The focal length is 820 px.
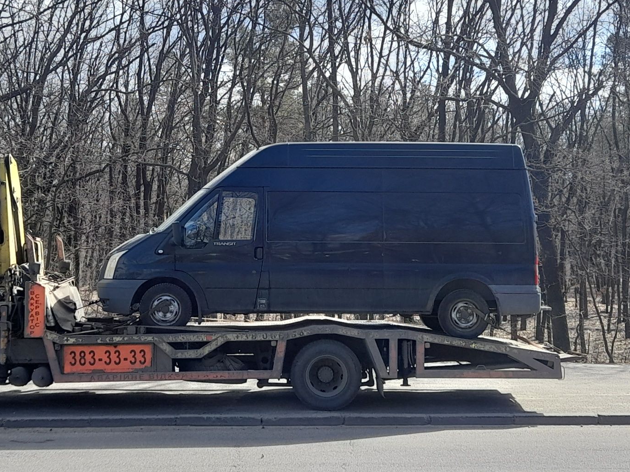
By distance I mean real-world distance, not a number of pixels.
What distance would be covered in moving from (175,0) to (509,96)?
11.0 m

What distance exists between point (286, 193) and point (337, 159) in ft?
2.62

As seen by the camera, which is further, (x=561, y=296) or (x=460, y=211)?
(x=561, y=296)

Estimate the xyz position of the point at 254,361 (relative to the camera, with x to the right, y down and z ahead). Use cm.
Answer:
(-76, 159, 1045)

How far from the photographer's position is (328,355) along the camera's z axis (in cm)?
1031

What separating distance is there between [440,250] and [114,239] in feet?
48.4

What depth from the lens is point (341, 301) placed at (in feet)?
33.8

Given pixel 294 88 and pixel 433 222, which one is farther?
pixel 294 88

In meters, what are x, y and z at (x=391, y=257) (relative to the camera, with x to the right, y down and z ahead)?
(0.95, 0.26, 10.36)

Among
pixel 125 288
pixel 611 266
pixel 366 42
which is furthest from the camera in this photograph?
pixel 611 266

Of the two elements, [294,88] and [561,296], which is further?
[294,88]

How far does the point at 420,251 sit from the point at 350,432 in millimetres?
2427

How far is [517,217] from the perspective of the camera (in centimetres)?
1049

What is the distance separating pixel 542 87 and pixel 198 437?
15922 mm

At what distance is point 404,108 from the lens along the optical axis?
2383 cm

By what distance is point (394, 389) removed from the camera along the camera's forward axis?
12.1 metres

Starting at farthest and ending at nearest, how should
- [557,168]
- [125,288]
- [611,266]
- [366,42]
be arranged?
[611,266] → [366,42] → [557,168] → [125,288]

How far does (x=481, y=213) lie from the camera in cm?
1048

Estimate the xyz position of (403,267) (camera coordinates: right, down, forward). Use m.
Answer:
(1.10, 0.38, 10.34)

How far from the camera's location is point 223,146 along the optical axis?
24395 millimetres

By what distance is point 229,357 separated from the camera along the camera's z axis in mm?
10374

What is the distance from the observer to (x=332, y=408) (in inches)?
405

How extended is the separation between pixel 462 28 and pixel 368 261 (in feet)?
64.1
